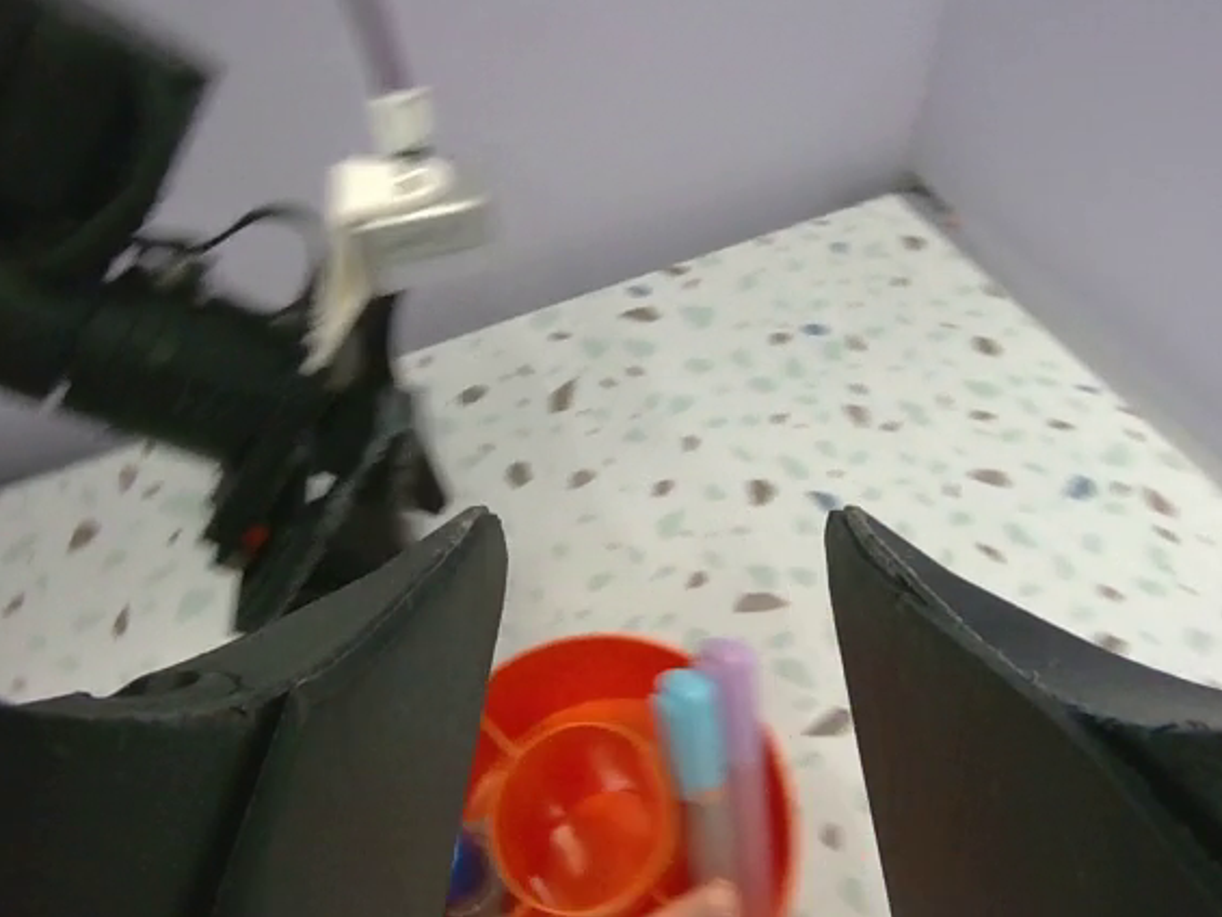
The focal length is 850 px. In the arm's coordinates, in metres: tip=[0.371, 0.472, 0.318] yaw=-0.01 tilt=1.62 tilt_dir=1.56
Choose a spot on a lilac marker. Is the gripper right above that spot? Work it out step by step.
Lilac marker: pixel (727, 660)
Where the gripper would land: (681, 847)
Offset right in the image ≈ 0.017 m
Offset up in the image ≈ 0.057 m
Image right, in the arm's axes = (cos(yaw), sin(yaw)) = (cos(-0.01), sin(-0.01)) = (1.000, -0.010)
Image up, in the arm's axes = (-sin(yaw), cos(yaw)) = (0.010, 1.000)
Move = offset right · image right + offset up · image up = 0.017 · (1.000, -0.010) + 0.057 · (0.010, 1.000) = (0.018, 0.057) m
Target = tip + move = (0.371, 0.472) + (0.018, 0.057) = (0.389, 0.529) m
Distance to move = √(0.018² + 0.057²) = 0.060 m
Lined up (within 0.02 m)? 0.060 ≥ 0.02, so no
